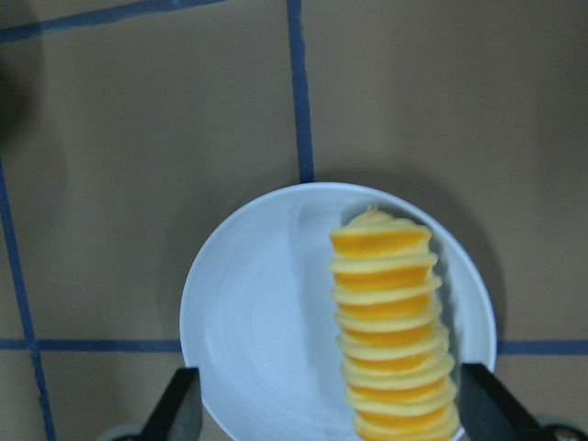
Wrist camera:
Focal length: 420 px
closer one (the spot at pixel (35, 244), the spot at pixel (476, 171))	the spot at pixel (476, 171)
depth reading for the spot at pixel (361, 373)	10in
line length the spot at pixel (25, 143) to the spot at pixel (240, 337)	9in
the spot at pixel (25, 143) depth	13in
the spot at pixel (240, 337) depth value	12in
